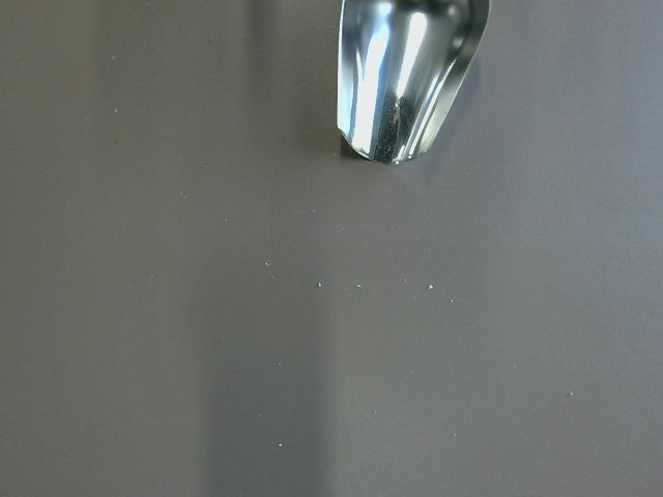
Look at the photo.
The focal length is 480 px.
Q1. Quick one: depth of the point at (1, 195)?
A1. about 14.9 inches

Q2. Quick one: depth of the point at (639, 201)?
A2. about 13.2 inches

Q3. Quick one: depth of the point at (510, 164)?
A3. about 13.5 inches

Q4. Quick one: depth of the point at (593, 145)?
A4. about 13.3 inches

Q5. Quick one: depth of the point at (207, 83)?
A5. about 14.4 inches

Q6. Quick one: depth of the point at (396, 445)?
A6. about 13.6 inches

